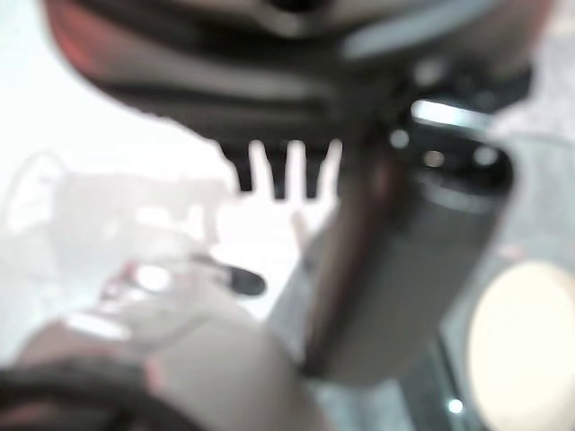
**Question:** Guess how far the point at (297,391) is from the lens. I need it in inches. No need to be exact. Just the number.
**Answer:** 3

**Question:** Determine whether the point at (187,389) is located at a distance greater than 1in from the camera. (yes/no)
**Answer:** yes

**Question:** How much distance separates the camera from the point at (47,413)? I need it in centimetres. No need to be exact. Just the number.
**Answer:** 7

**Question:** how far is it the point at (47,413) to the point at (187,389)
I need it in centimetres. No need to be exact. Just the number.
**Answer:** 4

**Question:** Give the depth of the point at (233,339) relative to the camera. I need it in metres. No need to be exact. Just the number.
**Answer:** 0.08

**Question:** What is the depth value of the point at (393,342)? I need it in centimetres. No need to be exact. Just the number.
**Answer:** 7

